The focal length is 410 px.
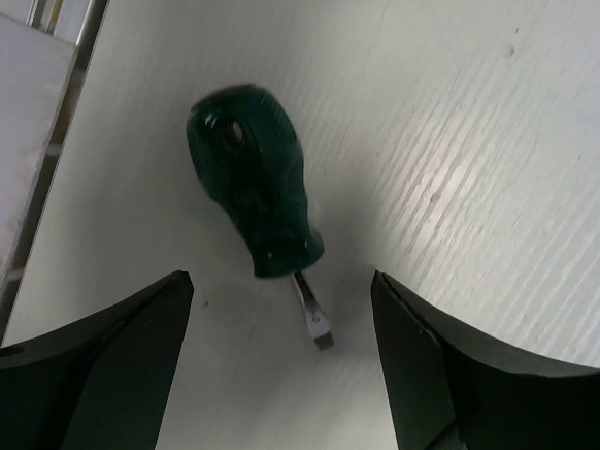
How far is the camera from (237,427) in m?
0.165

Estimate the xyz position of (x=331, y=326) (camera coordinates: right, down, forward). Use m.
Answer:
(0.012, 0.039, 0.156)

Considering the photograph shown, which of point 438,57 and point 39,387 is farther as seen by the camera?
point 438,57

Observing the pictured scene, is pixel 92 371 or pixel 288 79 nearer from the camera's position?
pixel 92 371

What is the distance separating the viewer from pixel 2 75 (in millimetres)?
144

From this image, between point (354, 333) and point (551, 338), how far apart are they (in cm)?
7.5

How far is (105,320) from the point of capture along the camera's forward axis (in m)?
0.095

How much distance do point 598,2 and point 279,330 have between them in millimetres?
157

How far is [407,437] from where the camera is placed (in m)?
0.103

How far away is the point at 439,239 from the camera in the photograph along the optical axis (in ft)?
0.487

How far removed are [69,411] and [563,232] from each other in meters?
0.159

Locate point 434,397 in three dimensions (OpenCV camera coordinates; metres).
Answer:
(0.029, 0.037, 0.084)

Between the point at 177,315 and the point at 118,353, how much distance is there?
0.046 meters

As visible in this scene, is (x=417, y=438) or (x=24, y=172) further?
(x=24, y=172)

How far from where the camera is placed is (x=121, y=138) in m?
0.148

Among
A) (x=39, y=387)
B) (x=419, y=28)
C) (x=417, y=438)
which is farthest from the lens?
(x=419, y=28)

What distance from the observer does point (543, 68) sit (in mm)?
138

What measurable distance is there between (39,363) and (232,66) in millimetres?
111

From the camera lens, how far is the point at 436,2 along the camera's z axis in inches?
5.35

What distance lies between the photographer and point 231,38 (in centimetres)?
14.1

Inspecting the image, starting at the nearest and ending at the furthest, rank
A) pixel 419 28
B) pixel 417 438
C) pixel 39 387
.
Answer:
pixel 39 387
pixel 417 438
pixel 419 28

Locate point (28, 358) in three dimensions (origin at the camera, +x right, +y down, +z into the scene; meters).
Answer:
(-0.048, 0.024, 0.069)

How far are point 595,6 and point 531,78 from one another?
0.093 ft
